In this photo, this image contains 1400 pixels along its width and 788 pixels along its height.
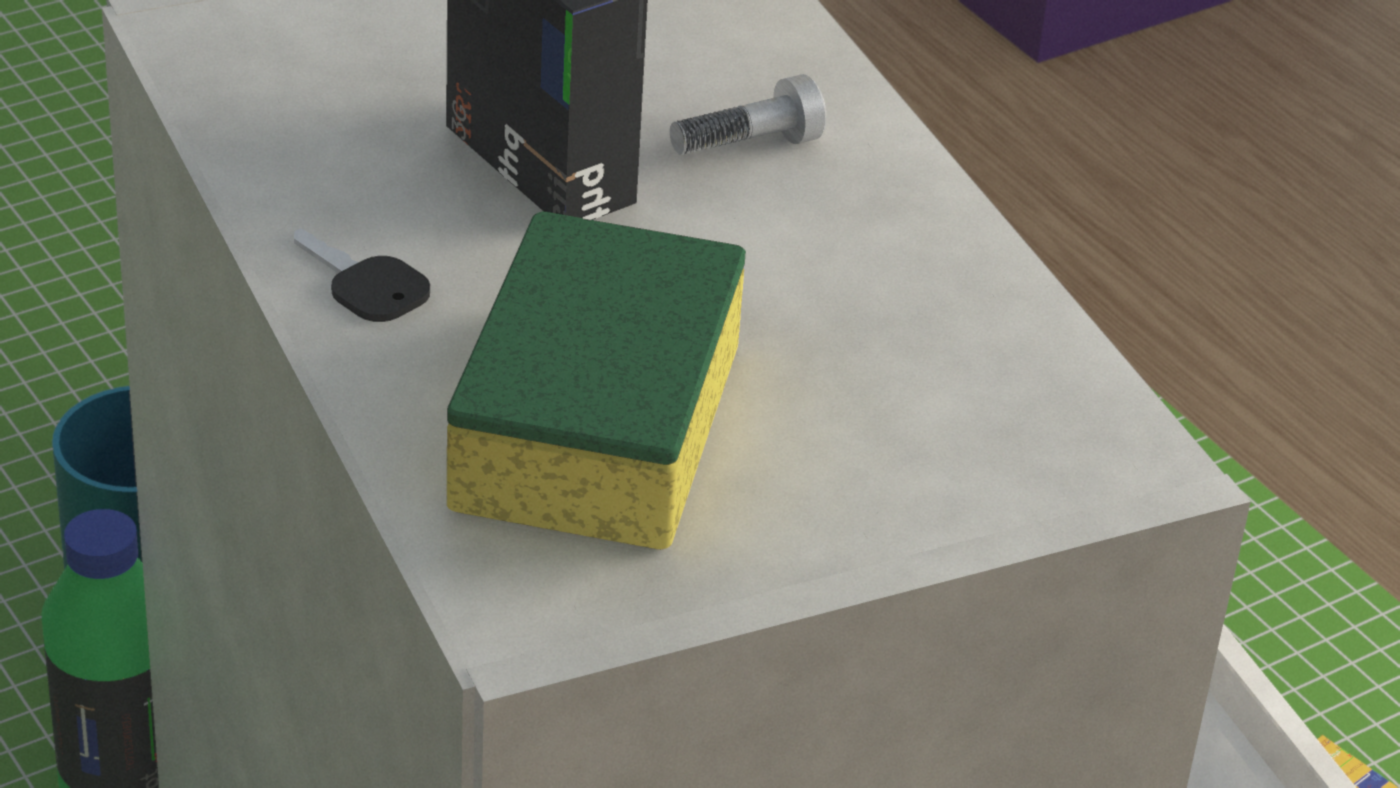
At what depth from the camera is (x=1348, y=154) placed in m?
3.17

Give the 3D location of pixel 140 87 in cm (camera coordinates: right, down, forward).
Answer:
(-19.4, -10.6, 106.6)

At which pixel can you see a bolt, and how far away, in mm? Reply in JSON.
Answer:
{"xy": [757, 119], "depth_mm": 1040}

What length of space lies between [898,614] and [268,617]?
26.8cm

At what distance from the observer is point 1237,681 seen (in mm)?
1290

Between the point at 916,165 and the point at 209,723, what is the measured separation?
36.9cm

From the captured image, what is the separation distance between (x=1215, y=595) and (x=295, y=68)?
0.37m

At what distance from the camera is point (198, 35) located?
1.09 meters

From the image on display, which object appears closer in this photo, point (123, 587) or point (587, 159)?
point (587, 159)

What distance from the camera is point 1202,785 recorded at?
1.32 metres

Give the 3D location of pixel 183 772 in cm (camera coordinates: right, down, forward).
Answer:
(-21.5, 15.7, 128.1)

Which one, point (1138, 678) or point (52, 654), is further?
point (52, 654)

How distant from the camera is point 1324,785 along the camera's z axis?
124.3 cm

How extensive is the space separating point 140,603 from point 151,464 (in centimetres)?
13.1

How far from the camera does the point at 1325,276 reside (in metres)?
3.00

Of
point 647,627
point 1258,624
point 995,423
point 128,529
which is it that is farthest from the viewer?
point 1258,624

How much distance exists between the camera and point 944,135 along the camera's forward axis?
10.334 ft

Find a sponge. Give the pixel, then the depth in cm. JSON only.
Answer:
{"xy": [595, 380], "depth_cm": 88.6}

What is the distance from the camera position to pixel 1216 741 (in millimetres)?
1301
